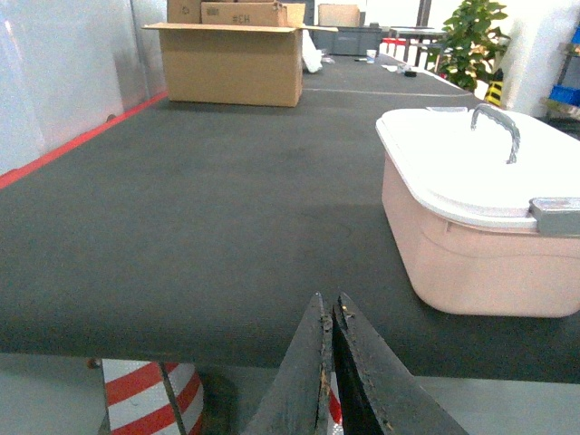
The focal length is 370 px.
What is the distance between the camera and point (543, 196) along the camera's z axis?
32.5 centimetres

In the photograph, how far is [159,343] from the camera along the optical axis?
418 mm

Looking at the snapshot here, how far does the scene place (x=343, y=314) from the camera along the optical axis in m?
0.09

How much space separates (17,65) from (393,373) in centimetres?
99.5

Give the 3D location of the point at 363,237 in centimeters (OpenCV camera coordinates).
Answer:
(10.1, 1.3, 55.7)

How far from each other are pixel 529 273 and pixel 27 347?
1.828ft

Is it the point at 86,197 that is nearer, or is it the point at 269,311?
the point at 269,311

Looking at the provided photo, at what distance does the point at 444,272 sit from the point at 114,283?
1.269ft

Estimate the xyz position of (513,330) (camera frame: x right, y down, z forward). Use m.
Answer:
(0.247, 0.115, 0.417)

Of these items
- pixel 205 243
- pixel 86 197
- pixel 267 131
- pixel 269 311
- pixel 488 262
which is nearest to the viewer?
pixel 488 262

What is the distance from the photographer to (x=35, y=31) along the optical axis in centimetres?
81.1

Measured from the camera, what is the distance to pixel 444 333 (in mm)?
414

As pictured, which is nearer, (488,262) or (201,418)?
(488,262)

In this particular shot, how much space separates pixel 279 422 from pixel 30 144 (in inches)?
38.39

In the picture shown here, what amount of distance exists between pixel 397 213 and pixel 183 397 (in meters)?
0.74

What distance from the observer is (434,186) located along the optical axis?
346 mm

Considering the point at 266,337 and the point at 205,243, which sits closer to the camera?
the point at 266,337

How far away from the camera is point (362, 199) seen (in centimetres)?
66.8

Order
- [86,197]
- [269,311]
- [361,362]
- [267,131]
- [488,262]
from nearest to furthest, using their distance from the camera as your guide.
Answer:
1. [361,362]
2. [488,262]
3. [269,311]
4. [86,197]
5. [267,131]

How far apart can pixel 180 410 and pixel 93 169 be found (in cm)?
59.6

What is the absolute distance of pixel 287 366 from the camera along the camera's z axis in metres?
0.07

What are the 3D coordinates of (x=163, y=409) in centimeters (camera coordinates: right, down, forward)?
(-31.1, 42.1, 85.9)

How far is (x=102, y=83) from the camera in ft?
3.48
